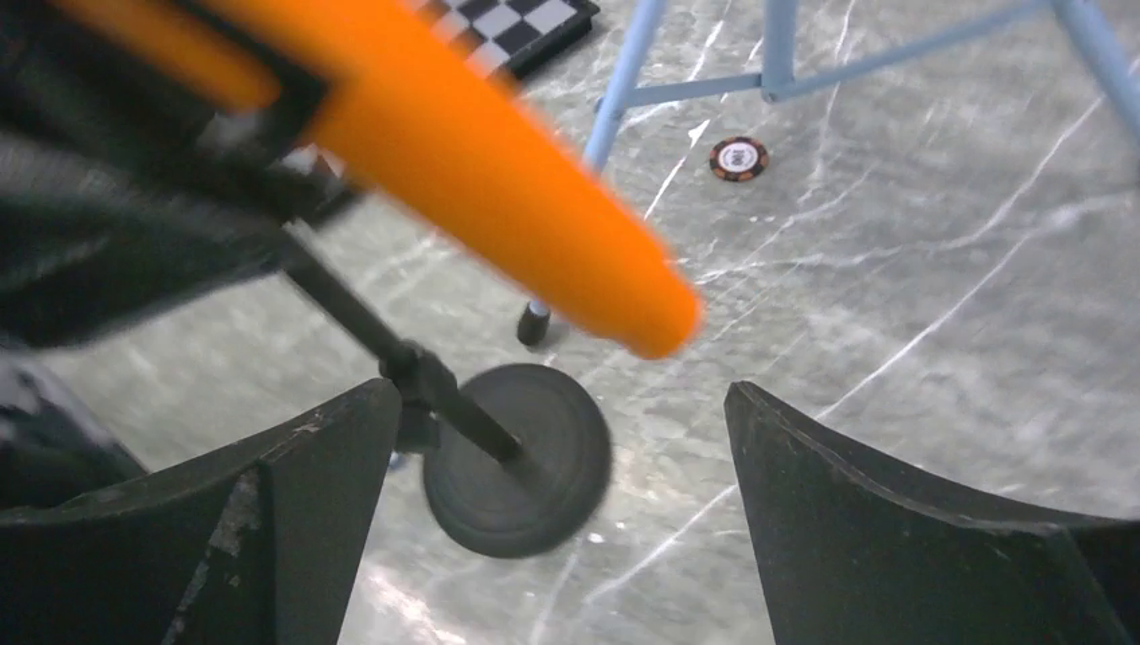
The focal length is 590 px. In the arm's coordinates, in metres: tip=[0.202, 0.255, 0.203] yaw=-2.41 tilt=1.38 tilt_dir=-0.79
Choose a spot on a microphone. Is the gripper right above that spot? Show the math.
Microphone: at (457, 148)
Where the gripper would land: (658, 525)
Error right in the picture ≈ 0.001 m
Error up in the picture ≈ 0.018 m
Picture right, in the arm's axes = (cos(yaw), sin(yaw)) = (cos(-2.41), sin(-2.41)) = (-0.744, -0.668)
Picture up, in the arm's axes = (-sin(yaw), cos(yaw)) = (0.668, -0.744)
Move = error right * picture right + error up * picture up = 0.001 * (-0.744, -0.668) + 0.018 * (0.668, -0.744) = (0.011, -0.014) m
Goal = tip + move = (0.202, 0.255) + (0.011, -0.014) = (0.213, 0.241) m
Length of the move = sqrt(0.011^2 + (-0.014)^2) = 0.018 m
Lined up (within 0.02 m)? 0.018 < 0.02, so yes
